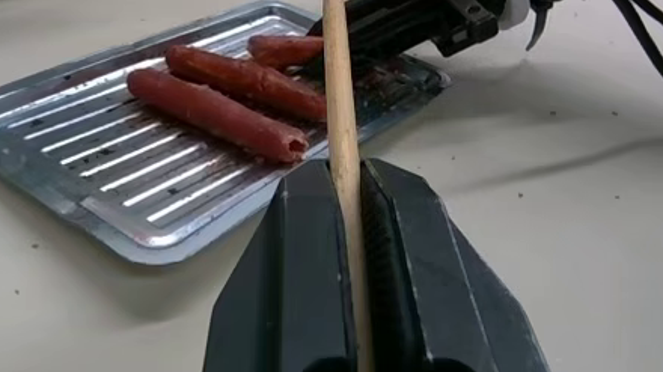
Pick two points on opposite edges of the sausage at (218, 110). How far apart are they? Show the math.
Actual size ~ 1.6 cm
Edge pixels: (209, 131), (225, 97)
Size in pixels = sqrt((225 - 209)**2 + (131 - 97)**2) = 38 px
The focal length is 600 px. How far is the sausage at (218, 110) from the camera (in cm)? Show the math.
Depth = focal length * actual size / size in pixels = 600 * 1.6 / 38 = 25.3 cm
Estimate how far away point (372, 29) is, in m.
0.31
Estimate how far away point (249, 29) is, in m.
0.35
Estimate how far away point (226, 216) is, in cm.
20.6
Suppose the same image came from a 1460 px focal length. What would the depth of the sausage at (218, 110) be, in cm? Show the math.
Depth = focal length * actual size / size in pixels = 1460 * 1.6 / 38 = 61.5 cm
